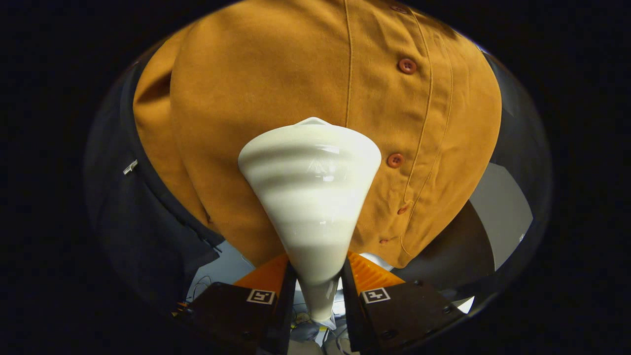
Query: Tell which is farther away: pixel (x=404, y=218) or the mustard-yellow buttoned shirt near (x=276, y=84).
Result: pixel (x=404, y=218)
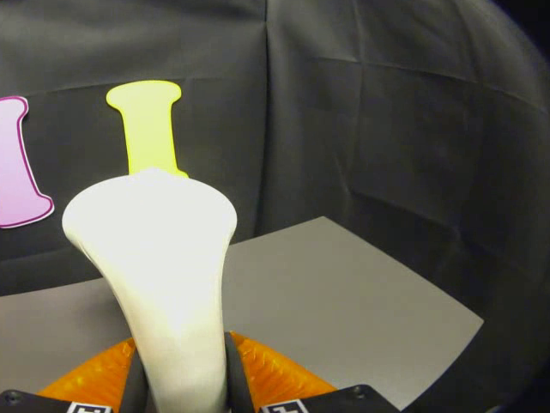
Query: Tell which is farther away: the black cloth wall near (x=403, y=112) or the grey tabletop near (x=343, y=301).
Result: the black cloth wall
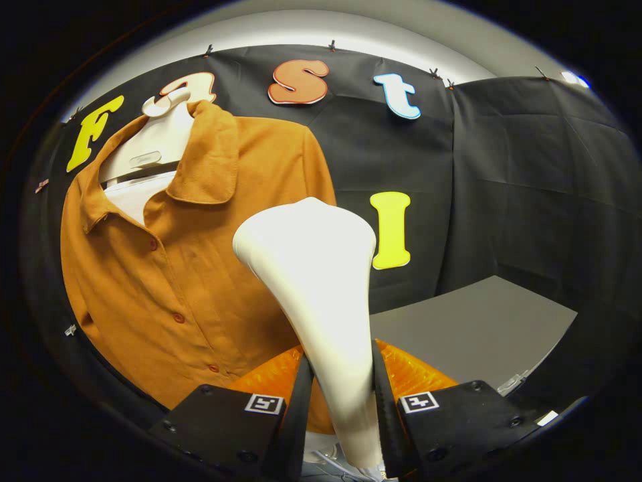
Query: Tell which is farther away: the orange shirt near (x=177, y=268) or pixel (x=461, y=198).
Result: pixel (x=461, y=198)
